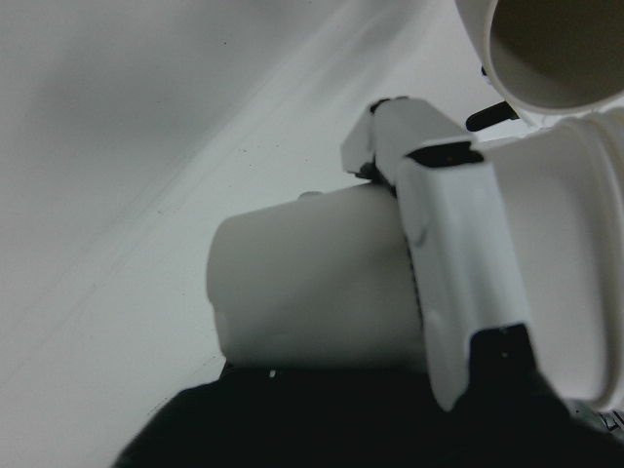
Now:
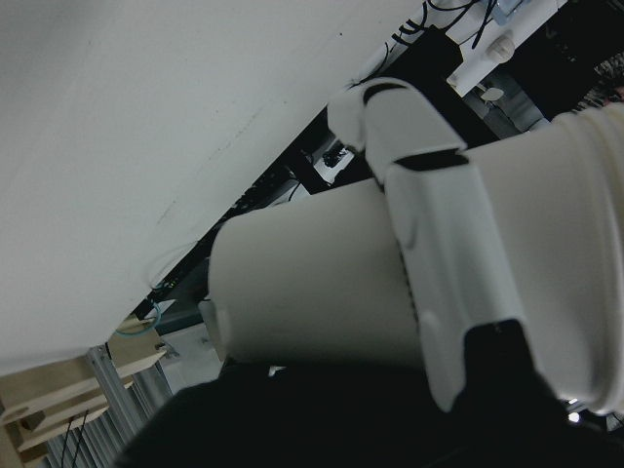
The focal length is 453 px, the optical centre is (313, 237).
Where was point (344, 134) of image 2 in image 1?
moved
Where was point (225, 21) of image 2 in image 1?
hidden
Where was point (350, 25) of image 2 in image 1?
hidden
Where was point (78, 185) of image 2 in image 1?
[69, 387]
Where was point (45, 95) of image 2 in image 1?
[49, 323]
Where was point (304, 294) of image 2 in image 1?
moved
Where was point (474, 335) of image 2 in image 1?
on the gripper
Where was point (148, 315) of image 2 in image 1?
out of view
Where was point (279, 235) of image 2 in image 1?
moved
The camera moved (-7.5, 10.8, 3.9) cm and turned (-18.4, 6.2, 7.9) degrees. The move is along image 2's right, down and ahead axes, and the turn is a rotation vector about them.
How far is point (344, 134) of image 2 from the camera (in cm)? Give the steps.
Match in image 1: it moved, so can't triangulate
Depth by eye ≈ 13.0 cm
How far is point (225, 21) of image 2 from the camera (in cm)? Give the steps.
Match in image 1: hidden, so can't triangulate
Depth by eye ≈ 44.4 cm
